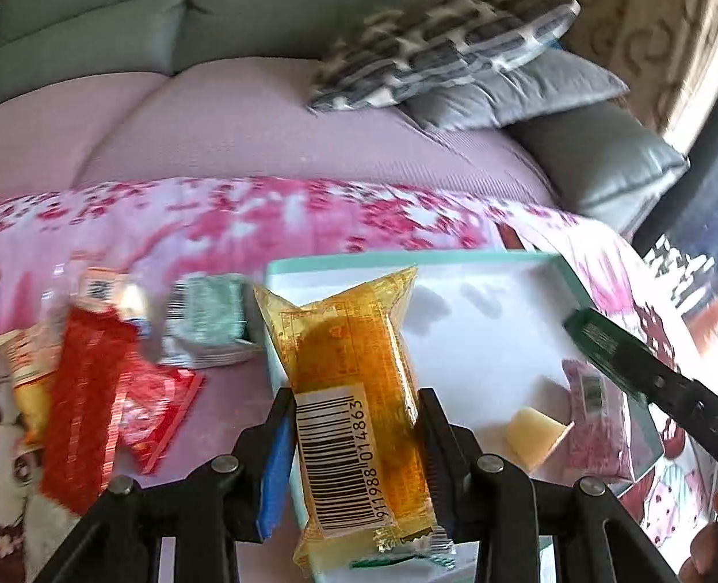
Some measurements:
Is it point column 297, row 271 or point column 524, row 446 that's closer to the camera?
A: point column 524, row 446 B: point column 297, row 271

A

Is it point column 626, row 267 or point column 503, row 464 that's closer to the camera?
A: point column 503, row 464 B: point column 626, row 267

A

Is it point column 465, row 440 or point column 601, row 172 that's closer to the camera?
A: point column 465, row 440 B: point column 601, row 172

A

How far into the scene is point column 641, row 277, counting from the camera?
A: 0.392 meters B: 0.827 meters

A

